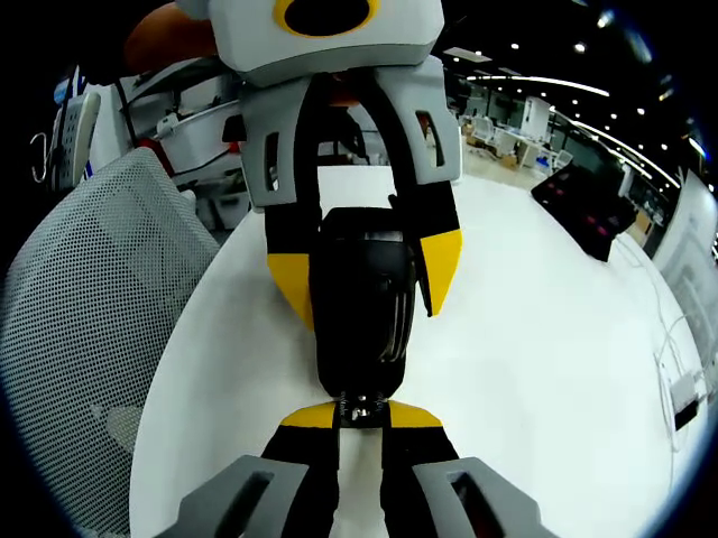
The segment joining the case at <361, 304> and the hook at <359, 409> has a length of 5.8cm.
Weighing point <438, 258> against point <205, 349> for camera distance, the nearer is point <438, 258>.
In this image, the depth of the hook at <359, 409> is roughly 11.1cm.
